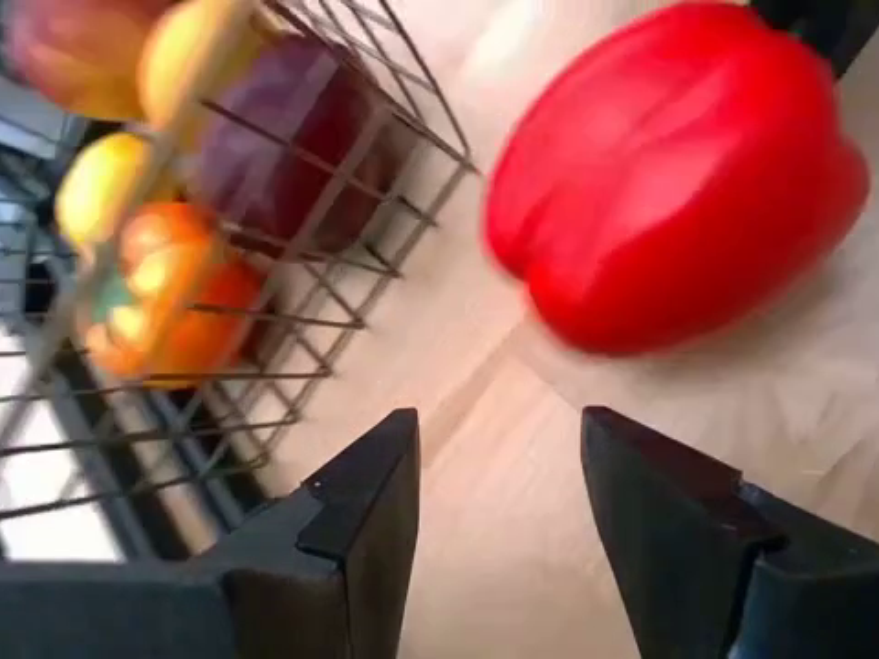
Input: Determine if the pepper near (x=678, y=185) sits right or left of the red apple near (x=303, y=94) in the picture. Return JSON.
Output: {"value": "right"}
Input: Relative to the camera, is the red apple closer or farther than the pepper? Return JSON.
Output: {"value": "farther"}
